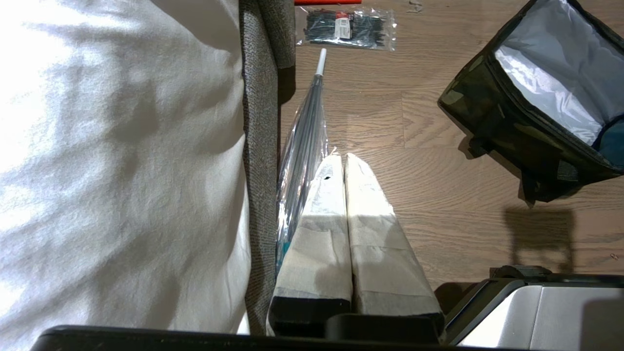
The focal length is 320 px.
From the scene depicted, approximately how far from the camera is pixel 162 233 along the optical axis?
17.9cm

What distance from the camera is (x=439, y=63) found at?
0.65m

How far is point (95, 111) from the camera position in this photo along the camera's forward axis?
0.14 meters

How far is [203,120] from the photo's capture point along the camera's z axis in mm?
231

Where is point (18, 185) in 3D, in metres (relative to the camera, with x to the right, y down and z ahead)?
(-0.101, 0.002, 0.107)

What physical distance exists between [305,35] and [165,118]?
21.66 inches

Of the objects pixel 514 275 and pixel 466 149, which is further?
pixel 466 149

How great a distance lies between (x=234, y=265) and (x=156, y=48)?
0.603ft

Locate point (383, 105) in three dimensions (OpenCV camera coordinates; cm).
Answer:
(14.2, -14.9, 63.3)

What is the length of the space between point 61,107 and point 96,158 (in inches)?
0.94

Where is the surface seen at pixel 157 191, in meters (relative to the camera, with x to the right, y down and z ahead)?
(-0.087, 0.007, 0.177)

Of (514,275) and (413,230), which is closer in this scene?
(514,275)

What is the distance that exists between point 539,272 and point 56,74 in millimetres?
578

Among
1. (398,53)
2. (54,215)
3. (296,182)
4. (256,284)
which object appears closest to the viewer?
(54,215)

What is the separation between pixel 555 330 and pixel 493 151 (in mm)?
331

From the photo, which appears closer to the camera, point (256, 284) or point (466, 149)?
point (256, 284)

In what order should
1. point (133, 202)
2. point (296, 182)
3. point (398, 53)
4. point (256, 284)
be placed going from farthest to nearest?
point (398, 53) → point (296, 182) → point (256, 284) → point (133, 202)

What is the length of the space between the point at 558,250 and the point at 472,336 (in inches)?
12.32

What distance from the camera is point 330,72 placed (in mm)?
648

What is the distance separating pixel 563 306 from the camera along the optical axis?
0.40 m

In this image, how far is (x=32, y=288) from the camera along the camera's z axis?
110 mm

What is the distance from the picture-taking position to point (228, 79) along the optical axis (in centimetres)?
28.0

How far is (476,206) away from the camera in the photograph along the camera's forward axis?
0.60 metres
